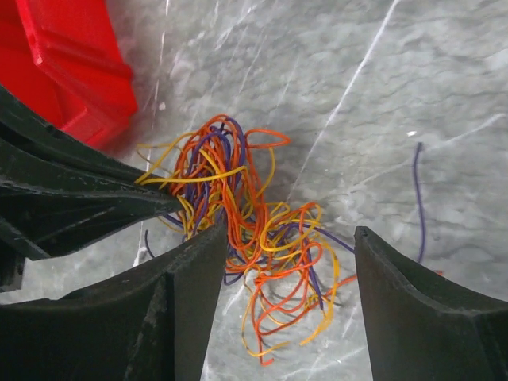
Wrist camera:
Prompt: how far from the red bin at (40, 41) are the gripper tips right now
A: 11 cm B: 44 cm C: 22 cm
Response: C

